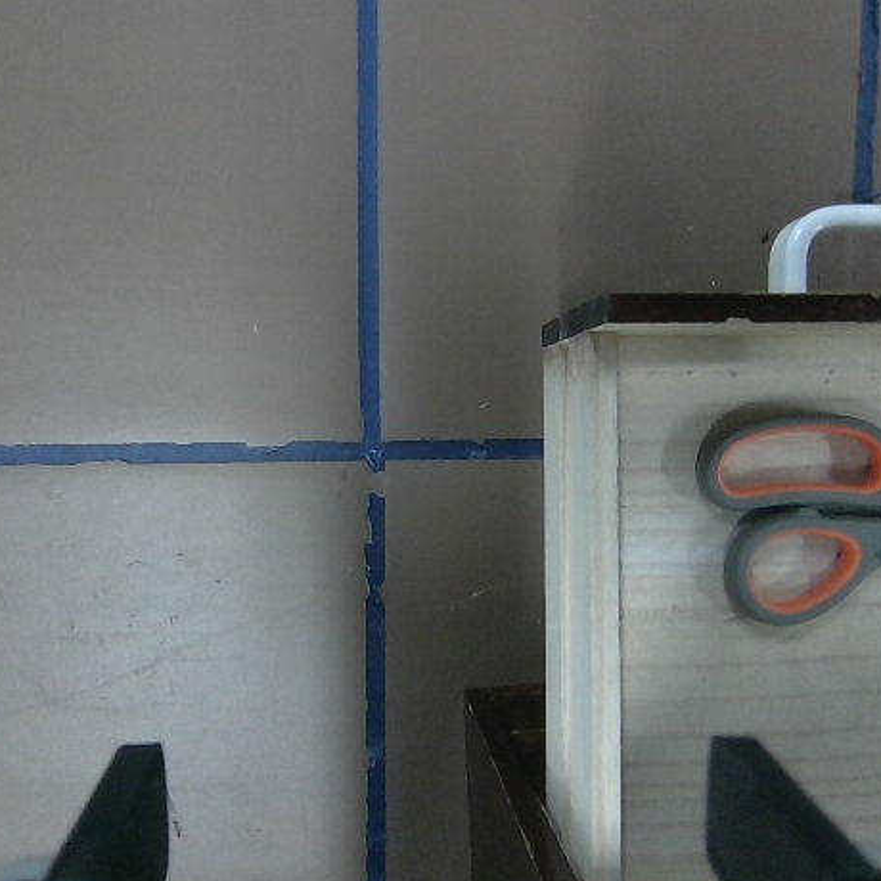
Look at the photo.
the scissors at <830, 518> L/R = Right
axial distance tip to the scissors at <830, 518> = 0.171 metres
